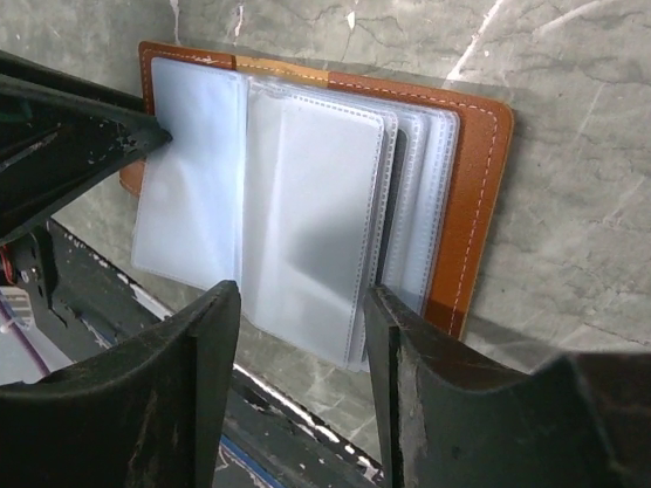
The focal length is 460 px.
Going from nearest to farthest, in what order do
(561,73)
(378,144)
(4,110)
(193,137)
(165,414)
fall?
1. (165,414)
2. (561,73)
3. (378,144)
4. (4,110)
5. (193,137)

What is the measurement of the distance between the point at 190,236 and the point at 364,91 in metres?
0.10

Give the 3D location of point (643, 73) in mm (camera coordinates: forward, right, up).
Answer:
(101, 70, 38)

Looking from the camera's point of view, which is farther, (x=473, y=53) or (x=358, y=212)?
(x=358, y=212)

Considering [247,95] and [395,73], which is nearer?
[395,73]

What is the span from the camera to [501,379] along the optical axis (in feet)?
0.24

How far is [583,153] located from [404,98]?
49 millimetres

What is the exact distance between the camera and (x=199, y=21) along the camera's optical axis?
0.576 ft

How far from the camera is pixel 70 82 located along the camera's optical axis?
0.605 ft

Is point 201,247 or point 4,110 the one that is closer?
point 4,110

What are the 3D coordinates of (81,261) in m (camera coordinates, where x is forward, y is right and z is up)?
(0.309, -0.166, -0.012)

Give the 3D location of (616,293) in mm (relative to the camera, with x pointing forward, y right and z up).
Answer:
(119, 75, -13)

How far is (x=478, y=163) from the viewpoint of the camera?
0.404ft

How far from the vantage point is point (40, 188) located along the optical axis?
0.17 m

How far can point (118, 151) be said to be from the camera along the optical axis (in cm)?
18.2

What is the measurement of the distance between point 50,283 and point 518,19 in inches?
13.95

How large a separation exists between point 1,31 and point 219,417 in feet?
0.96

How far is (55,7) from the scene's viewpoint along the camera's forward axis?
0.23 m

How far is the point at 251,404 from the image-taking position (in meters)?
0.24

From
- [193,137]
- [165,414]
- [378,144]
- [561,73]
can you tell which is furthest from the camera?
[193,137]

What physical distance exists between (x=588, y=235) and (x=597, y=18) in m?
0.05

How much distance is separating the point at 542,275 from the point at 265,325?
104mm

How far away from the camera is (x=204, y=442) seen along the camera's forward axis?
0.352 feet
